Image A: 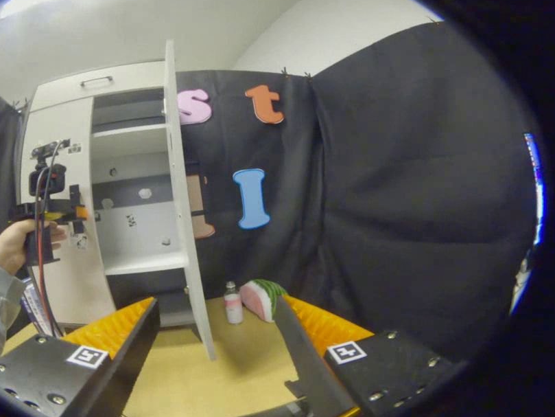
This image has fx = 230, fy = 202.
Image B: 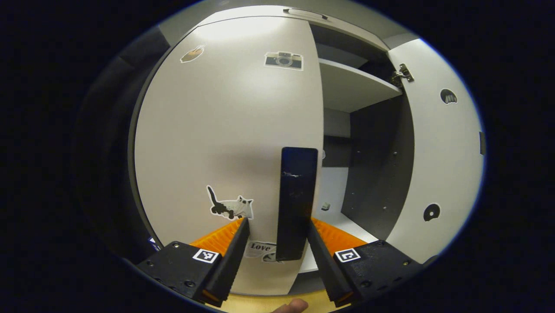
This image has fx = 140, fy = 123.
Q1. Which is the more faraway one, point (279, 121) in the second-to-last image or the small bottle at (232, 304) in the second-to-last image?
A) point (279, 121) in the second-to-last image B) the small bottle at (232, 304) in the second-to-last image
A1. A)

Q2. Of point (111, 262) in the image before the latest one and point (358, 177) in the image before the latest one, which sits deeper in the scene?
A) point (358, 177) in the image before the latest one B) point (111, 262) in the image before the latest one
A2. A)

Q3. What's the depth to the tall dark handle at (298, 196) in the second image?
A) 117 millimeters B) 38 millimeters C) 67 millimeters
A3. A)

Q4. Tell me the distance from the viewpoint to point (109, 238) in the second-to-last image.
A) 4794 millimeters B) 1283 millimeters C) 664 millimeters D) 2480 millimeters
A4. C)

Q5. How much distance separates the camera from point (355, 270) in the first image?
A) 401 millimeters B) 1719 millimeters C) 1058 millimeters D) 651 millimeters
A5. C)

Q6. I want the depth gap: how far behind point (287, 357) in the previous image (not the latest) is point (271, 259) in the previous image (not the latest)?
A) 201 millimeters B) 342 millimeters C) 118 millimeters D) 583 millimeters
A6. D)

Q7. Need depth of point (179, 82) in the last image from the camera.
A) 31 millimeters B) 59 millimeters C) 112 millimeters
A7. C)

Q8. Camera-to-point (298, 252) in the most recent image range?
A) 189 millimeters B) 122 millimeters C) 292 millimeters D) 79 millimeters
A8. B)

